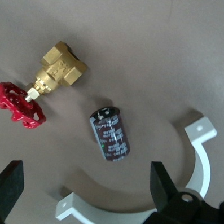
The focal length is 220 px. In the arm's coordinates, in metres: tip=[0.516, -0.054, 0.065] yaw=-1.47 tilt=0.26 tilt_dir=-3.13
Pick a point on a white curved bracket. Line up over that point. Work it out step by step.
White curved bracket: pixel (198, 170)
Going straight down, the gripper lands at: (92, 126)
Offset right in the image ≈ 0.114 m
Offset up in the image ≈ -0.048 m
Image right, in the arm's axes = (cos(yaw), sin(yaw)) = (cos(-1.47), sin(-1.47)) = (0.101, -0.995)
Image up, in the arm's axes = (-sin(yaw), cos(yaw)) = (0.995, 0.101)
Move = offset right * image right + offset up * image up = 0.114 * (0.101, -0.995) + (-0.048) * (0.995, 0.101) = (-0.036, -0.118) m
Target = tip + move = (0.516, -0.054) + (-0.036, -0.118) = (0.480, -0.172) m
Distance to move = sqrt((-0.036)^2 + (-0.118)^2) = 0.123 m
Lined up before moving (within 0.02 m)? 0.123 >= 0.02, so no
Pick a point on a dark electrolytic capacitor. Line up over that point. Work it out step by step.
Dark electrolytic capacitor: pixel (109, 134)
Going straight down, the gripper lands at: (92, 126)
Offset right in the image ≈ 0.019 m
Offset up in the image ≈ 0.008 m (measured parallel to the ground, though from here the point appears below the landing spot)
Image right, in the arm's axes = (cos(yaw), sin(yaw)) = (cos(-1.47), sin(-1.47)) = (0.101, -0.995)
Image up, in the arm's axes = (-sin(yaw), cos(yaw)) = (0.995, 0.101)
Move = offset right * image right + offset up * image up = 0.019 * (0.101, -0.995) + 0.008 * (0.995, 0.101) = (0.010, -0.018) m
Target = tip + move = (0.516, -0.054) + (0.010, -0.018) = (0.526, -0.072) m
Distance to move = sqrt(0.010^2 + (-0.018)^2) = 0.021 m
Lined up before moving (within 0.02 m)? 0.021 >= 0.02, so no
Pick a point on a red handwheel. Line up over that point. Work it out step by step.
Red handwheel: pixel (18, 103)
Going straight down, the gripper lands at: (92, 126)
Offset right in the image ≈ -0.059 m
Offset up in the image ≈ 0.043 m
Image right, in the arm's axes = (cos(yaw), sin(yaw)) = (cos(-1.47), sin(-1.47)) = (0.101, -0.995)
Image up, in the arm's axes = (-sin(yaw), cos(yaw)) = (0.995, 0.101)
Move = offset right * image right + offset up * image up = -0.059 * (0.101, -0.995) + 0.043 * (0.995, 0.101) = (0.037, 0.063) m
Target = tip + move = (0.516, -0.054) + (0.037, 0.063) = (0.553, 0.009) m
Distance to move = sqrt(0.037^2 + 0.063^2) = 0.073 m
Lined up before moving (within 0.02 m)? 0.073 >= 0.02, so no
